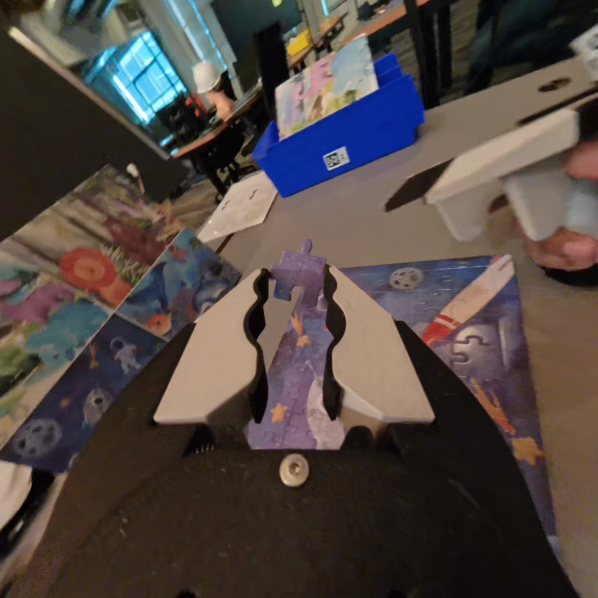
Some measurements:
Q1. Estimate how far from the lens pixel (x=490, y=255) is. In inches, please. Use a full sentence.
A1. Pixel (x=490, y=255) sits 9.4 inches from the camera.

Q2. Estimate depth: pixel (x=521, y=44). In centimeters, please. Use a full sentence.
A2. From the viewpoint of this photo, pixel (x=521, y=44) is 123.2 centimeters away.

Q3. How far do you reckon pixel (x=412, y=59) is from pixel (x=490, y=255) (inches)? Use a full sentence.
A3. Going straight from pixel (x=412, y=59) to pixel (x=490, y=255) covers 159.1 inches.

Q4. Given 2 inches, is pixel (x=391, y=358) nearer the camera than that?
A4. no

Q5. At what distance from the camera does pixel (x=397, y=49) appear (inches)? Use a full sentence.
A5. Pixel (x=397, y=49) lies at roughly 135.4 inches from the camera.

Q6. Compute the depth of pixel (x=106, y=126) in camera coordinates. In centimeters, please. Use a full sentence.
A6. Pixel (x=106, y=126) sits 36.1 centimeters from the camera.

